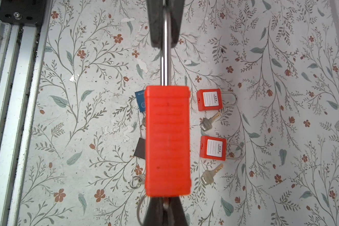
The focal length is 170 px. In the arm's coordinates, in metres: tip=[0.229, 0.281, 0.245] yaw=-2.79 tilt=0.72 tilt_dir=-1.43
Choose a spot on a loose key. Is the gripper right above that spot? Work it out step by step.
Loose key: at (207, 121)
Going straight down, the gripper lands at: (140, 163)
Gap right in the image ~ 0.133 m
Gap up in the image ~ 0.076 m
Image right, in the arm's axes = (cos(yaw), sin(yaw)) = (cos(-2.79), sin(-2.79)) = (-0.939, -0.344)
Image up, in the arm's axes = (-sin(yaw), cos(yaw)) = (0.344, -0.939)
Move = gap right * image right + gap up * image up = 0.133 * (-0.939, -0.344) + 0.076 * (0.344, -0.939) = (-0.099, -0.117) m
Goal = tip + move = (0.229, 0.281) + (-0.099, -0.117) = (0.130, 0.164) m
Distance to move = sqrt((-0.099)**2 + (-0.117)**2) = 0.153 m
Lined up (within 0.02 m)? 0.153 >= 0.02, so no
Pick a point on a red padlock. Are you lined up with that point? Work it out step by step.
Red padlock: at (211, 100)
Going straight down, the gripper lands at: (140, 163)
Gap right in the image ~ 0.133 m
Gap up in the image ~ 0.112 m
Image right, in the arm's axes = (cos(yaw), sin(yaw)) = (cos(-2.79), sin(-2.79)) = (-0.939, -0.344)
Image up, in the arm's axes = (-sin(yaw), cos(yaw)) = (0.344, -0.939)
Move = gap right * image right + gap up * image up = 0.133 * (-0.939, -0.344) + 0.112 * (0.344, -0.939) = (-0.086, -0.151) m
Goal = tip + move = (0.229, 0.281) + (-0.086, -0.151) = (0.143, 0.130) m
Distance to move = sqrt((-0.086)**2 + (-0.151)**2) = 0.174 m
Lined up (within 0.02 m)? 0.174 >= 0.02, so no
